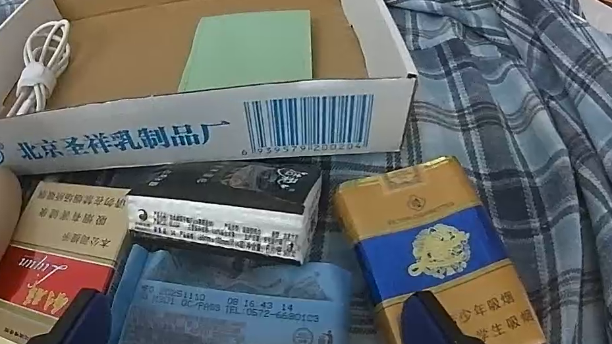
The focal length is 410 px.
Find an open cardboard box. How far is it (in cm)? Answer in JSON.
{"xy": [188, 132], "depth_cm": 15.8}
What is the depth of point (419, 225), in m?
0.138
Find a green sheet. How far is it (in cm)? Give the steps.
Position in the image: (251, 53)
Edge pixels: (187, 54), (312, 42)
Apparent span = √((312 - 187)² + (54 - 42)²) = 126 px
Actual span ≈ 7.1 cm
Depth = focal length × actual span / apparent span = 410 × 7.1 / 126 = 23.1 cm
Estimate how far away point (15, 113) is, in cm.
21.1
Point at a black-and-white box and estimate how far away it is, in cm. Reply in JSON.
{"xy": [228, 211], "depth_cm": 13.0}
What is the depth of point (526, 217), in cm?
15.0
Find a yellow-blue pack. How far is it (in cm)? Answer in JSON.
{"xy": [439, 264], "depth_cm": 12.6}
